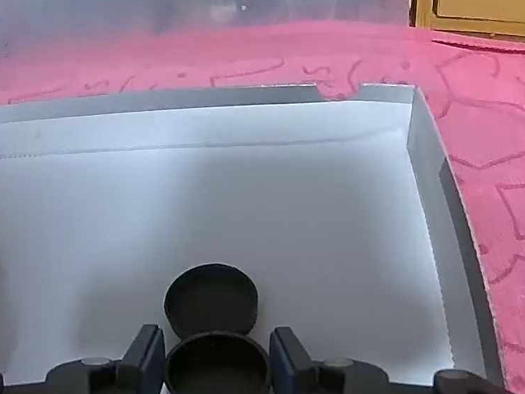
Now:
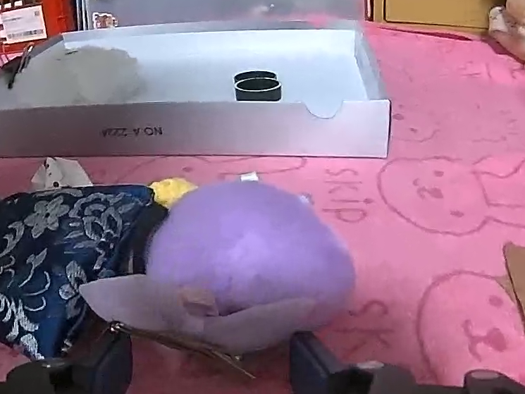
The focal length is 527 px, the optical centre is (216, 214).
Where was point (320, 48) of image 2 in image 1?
[342, 140]
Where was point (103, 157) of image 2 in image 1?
out of view
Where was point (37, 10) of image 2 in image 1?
out of view
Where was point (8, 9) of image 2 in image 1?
out of view
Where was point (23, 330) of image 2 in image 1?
out of view
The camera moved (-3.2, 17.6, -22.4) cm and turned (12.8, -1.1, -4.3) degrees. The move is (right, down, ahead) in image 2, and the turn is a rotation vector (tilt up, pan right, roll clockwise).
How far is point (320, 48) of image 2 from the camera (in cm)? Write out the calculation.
Same point in image 1: (342, 140)
Lens distortion: too large to triangulate
Depth ≈ 46.2 cm
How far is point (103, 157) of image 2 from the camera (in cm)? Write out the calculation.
Same point in image 1: out of view, so can't triangulate
Depth ≈ 31.3 cm
